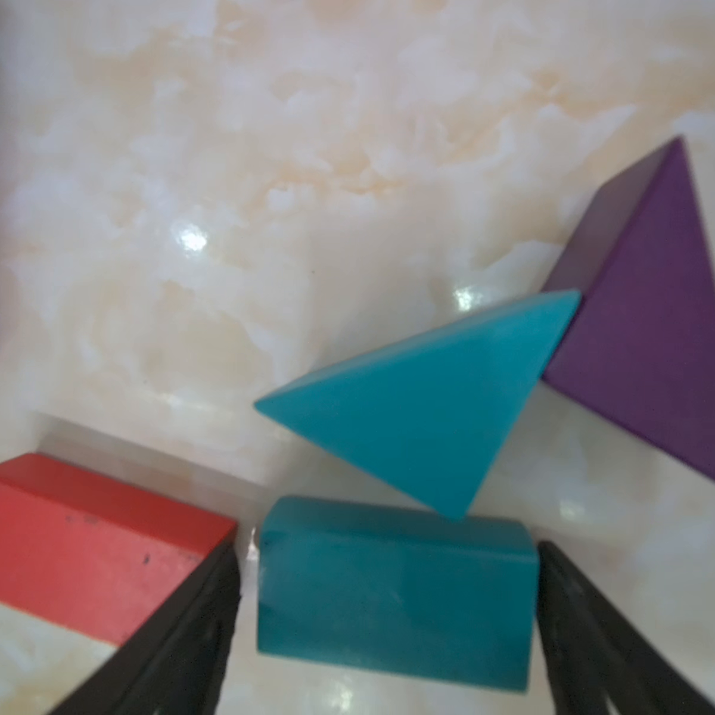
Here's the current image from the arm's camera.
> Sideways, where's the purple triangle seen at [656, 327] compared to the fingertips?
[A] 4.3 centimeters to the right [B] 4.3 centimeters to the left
[A] 4.3 centimeters to the right
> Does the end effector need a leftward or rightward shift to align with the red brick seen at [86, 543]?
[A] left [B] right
[A] left
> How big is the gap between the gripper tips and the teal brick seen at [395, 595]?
0.8 centimeters
